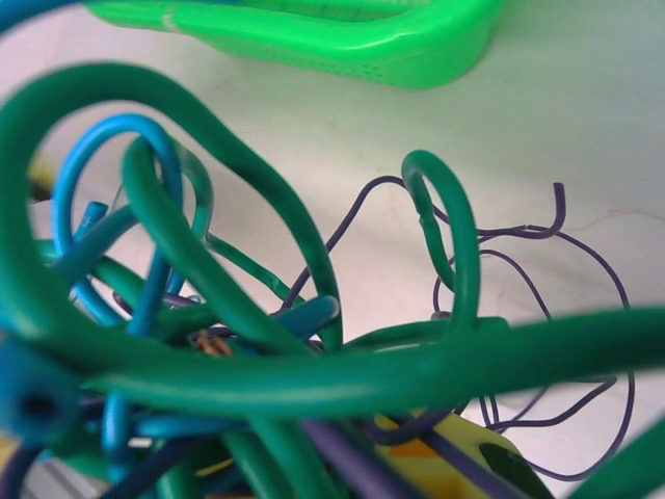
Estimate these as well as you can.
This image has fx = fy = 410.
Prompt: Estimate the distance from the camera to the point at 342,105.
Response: 10.1 inches

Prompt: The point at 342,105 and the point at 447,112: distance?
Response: 2.6 inches

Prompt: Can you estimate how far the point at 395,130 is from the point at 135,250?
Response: 8.4 inches

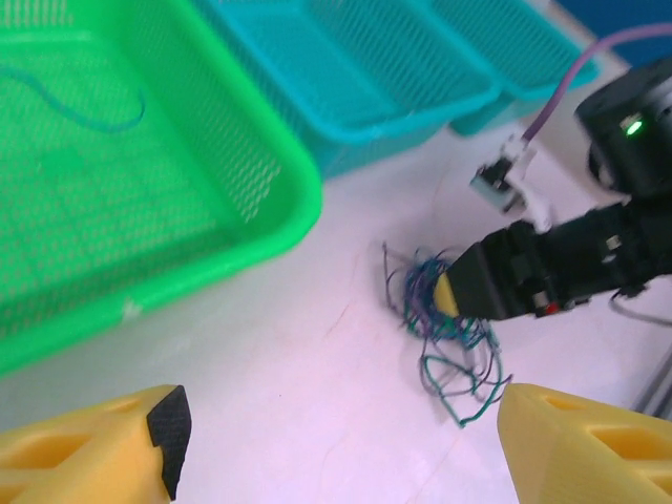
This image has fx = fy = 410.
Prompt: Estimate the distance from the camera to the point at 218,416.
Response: 10.9 inches

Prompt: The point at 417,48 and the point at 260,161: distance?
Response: 11.5 inches

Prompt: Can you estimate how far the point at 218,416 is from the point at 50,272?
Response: 6.0 inches

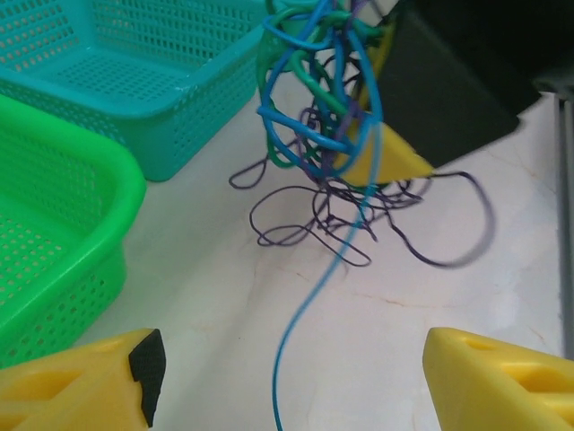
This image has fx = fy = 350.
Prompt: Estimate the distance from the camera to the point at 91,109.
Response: 9.7 inches

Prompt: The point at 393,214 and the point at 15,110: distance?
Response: 12.2 inches

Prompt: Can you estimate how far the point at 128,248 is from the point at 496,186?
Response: 14.1 inches

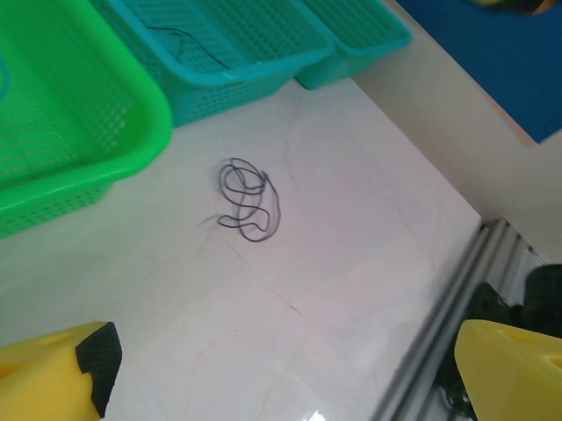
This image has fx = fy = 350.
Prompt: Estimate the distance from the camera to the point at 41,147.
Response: 11.7 inches

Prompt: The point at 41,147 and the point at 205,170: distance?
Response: 5.8 inches

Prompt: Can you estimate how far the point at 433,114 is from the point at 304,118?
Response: 11.8 inches

